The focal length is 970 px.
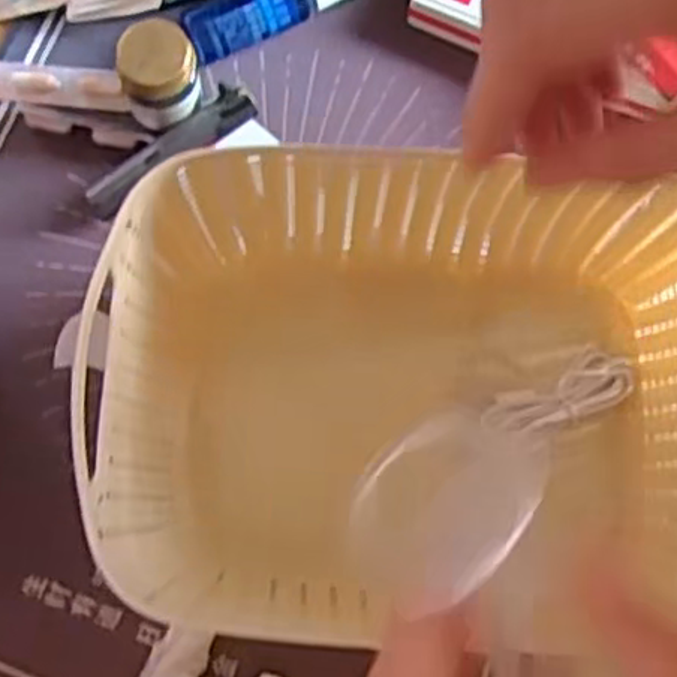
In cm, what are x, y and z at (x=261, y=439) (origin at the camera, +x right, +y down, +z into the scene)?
(-3.0, 3.9, 37.7)

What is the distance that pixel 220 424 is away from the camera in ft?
1.232

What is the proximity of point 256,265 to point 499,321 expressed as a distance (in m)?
0.099

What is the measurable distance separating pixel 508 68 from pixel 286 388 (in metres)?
0.183

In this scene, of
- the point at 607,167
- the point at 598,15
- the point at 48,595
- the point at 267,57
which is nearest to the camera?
the point at 598,15

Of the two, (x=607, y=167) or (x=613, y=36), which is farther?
(x=607, y=167)

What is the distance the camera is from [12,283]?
0.395 m

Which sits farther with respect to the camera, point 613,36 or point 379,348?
point 379,348

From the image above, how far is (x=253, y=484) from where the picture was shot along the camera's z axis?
0.372 m

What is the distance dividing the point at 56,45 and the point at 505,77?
252 millimetres

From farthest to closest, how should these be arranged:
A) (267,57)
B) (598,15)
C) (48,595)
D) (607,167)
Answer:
1. (267,57)
2. (48,595)
3. (607,167)
4. (598,15)

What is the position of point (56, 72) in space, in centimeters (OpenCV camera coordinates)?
(-12.0, -11.3, 40.8)

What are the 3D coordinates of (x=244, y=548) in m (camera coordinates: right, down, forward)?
(-0.035, 0.078, 0.364)

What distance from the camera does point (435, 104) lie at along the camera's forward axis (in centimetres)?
41.6

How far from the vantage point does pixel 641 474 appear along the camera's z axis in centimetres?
37.7

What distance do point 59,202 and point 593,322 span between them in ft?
0.733

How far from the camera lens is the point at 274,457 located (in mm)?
376

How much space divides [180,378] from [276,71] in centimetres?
14.1

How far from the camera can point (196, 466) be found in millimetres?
370

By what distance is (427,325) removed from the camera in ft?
1.280

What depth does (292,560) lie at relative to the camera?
1.194 ft
